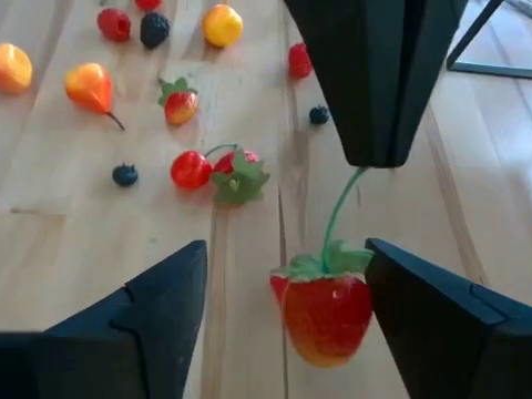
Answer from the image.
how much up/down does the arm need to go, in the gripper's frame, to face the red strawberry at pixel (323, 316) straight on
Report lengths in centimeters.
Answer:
down: 0.1 cm
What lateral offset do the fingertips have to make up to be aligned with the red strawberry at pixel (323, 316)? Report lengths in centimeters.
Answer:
right: 0.5 cm
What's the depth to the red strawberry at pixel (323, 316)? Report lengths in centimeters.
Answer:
8.6 cm
